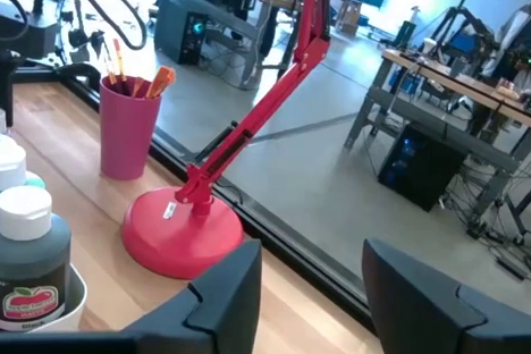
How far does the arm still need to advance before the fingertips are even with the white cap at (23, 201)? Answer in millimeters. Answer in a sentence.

The axial distance from the jaws to the white cap at (23, 201) is 102 mm.

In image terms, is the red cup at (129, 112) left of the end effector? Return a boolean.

true

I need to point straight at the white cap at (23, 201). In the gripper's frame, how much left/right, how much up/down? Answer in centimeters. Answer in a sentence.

In the gripper frame, pointing the fingers straight at the white cap at (23, 201) calls for a shift of 16.3 cm left and 2.3 cm down.

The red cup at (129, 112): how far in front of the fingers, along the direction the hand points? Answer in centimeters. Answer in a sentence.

The approach depth from the fingertips to the red cup at (129, 112) is about 37.7 cm.

